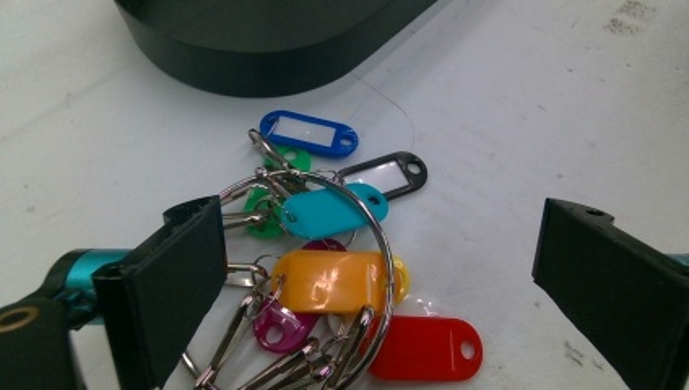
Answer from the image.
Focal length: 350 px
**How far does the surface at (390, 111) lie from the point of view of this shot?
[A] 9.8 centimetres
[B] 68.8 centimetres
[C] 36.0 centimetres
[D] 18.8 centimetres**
D

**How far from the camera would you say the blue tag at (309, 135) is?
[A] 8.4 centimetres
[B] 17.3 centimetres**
B

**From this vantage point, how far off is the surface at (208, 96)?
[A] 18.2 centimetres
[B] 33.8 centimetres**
A

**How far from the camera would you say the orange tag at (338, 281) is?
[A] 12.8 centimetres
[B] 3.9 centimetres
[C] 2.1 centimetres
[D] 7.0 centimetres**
A

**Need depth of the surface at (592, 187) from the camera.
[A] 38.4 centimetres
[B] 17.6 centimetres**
B

